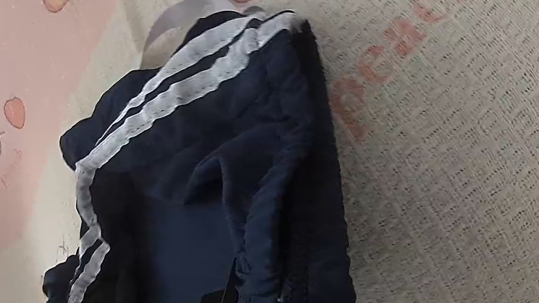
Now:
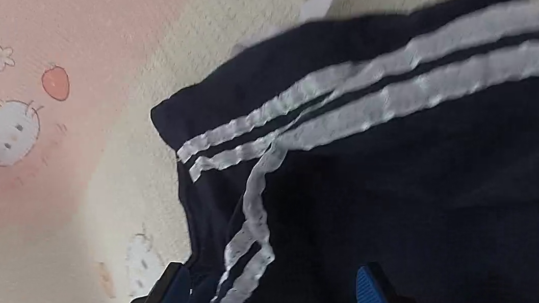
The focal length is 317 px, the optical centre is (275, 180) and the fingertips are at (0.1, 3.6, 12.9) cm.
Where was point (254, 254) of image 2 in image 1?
[98, 246]
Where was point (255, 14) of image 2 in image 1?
[121, 66]
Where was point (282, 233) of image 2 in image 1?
[110, 231]
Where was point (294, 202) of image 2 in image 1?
[124, 207]
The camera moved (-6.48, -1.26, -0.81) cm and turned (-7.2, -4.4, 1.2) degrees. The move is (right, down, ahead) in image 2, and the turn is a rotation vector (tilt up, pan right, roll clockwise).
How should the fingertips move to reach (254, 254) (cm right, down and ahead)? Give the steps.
Match in image 1: (98, 246)
Lens distortion: too large to triangulate
Depth ≈ 14.8 cm
Right of the camera = (x - centre x) · depth / focal length = (254 - 275) · 14.8 / 317 = -1.0 cm
Down from the camera = (y - centre y) · depth / focal length = (254 - 180) · 14.8 / 317 = 3.5 cm
Offset = (right, down, depth) - fingertips = (-1.0, 3.5, 14.8) - (0.1, 3.6, 12.9) = (-1.1, -0.1, 1.9) cm
Between the fingers? no
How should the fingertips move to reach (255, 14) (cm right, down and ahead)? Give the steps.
Match in image 1: (121, 66)
Lens distortion: too large to triangulate
Depth ≈ 17.8 cm
Right of the camera ≈ -1.3 cm
Down from the camera ≈ -10.4 cm
Offset = (right, down, depth) - fingertips = (-1.3, -10.4, 17.8) - (0.1, 3.6, 12.9) = (-1.4, -14.0, 4.9) cm
Between the fingers? no
